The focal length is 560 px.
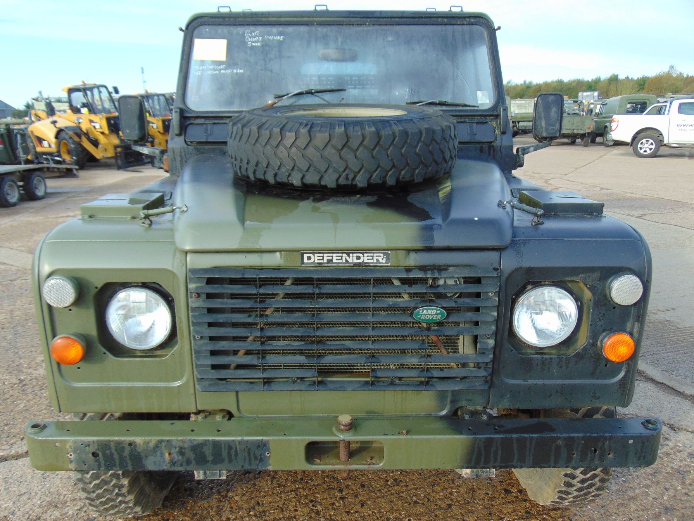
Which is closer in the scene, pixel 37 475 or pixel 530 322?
pixel 530 322

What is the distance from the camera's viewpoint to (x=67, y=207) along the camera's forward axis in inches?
434

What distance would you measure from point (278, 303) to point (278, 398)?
416mm

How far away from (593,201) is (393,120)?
0.90 meters

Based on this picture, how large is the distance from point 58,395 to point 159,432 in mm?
442

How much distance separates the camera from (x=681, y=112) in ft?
62.0

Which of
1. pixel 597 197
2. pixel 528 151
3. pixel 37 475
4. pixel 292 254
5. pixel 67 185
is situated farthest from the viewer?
pixel 67 185

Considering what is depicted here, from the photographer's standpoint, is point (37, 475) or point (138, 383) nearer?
point (138, 383)

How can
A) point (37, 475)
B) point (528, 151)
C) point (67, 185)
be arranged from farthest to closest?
point (67, 185)
point (528, 151)
point (37, 475)

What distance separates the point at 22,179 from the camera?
38.2 ft

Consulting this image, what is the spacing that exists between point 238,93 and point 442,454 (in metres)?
2.31

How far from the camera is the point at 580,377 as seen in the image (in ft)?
7.03

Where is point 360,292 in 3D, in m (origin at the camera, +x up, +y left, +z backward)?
(-0.12, -0.05, -2.03)

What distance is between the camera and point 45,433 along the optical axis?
6.62 ft

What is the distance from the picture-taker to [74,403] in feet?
6.95

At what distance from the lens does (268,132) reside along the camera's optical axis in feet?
7.30

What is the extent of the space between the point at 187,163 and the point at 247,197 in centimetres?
85

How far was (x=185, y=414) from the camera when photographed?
2.35m

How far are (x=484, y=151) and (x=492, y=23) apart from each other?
83 cm

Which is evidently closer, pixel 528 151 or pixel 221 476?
pixel 221 476

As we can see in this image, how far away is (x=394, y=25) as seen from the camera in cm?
335

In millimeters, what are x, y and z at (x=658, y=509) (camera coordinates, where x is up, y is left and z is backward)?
(-1180, -1478, -2662)

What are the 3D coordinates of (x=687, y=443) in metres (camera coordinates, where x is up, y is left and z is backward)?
(-1.04, -1.94, -3.19)
